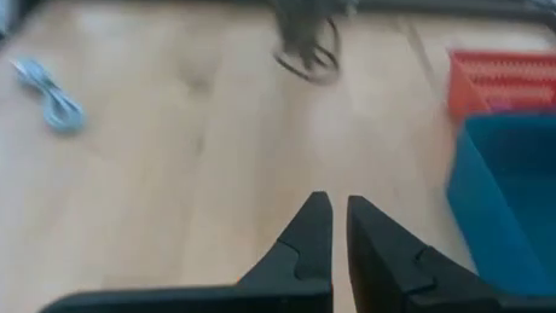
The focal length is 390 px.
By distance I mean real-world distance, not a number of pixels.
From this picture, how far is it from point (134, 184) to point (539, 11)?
60.7 cm

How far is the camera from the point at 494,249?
23.5 cm

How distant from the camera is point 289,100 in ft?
1.31

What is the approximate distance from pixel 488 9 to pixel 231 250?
0.53 meters

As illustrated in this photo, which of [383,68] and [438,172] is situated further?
[383,68]

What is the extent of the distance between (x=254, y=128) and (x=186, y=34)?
194 mm

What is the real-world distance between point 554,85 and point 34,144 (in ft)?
1.66

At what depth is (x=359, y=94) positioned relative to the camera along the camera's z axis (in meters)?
0.41

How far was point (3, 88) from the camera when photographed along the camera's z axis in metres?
0.40

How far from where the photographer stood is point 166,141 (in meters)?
0.35

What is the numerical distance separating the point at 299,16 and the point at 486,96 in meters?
0.26

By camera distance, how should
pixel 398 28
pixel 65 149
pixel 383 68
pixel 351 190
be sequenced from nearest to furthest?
pixel 351 190, pixel 65 149, pixel 383 68, pixel 398 28

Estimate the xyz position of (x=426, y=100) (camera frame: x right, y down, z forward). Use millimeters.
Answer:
(159, -60, 407)

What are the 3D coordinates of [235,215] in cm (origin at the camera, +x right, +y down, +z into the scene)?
(-3.1, 4.4, 29.5)

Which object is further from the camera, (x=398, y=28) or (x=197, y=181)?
(x=398, y=28)

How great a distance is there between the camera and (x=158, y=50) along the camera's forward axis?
458mm

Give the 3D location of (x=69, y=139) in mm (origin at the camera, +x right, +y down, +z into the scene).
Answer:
(-175, -14, 347)

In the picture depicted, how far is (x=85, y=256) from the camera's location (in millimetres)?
269

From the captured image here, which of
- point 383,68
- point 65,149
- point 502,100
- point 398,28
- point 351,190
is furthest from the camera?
point 398,28

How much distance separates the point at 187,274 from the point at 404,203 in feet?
0.56

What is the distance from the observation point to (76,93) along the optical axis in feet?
1.30

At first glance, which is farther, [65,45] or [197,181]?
[65,45]

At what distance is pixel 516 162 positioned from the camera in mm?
316
